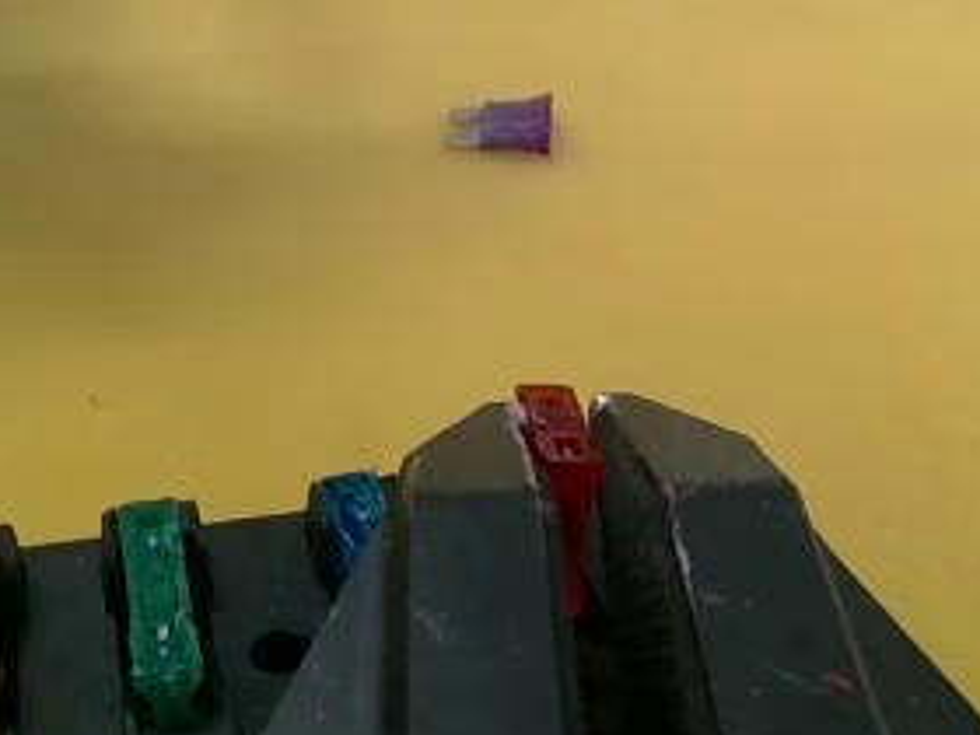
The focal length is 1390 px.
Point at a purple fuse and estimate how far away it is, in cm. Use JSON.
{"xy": [502, 124], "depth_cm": 23.2}
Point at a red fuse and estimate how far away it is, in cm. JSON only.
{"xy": [558, 435], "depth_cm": 10.4}
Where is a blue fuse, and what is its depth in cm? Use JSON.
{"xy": [348, 505], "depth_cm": 12.0}
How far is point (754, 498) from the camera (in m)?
0.08
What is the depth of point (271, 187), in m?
0.21
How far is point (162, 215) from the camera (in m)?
0.20
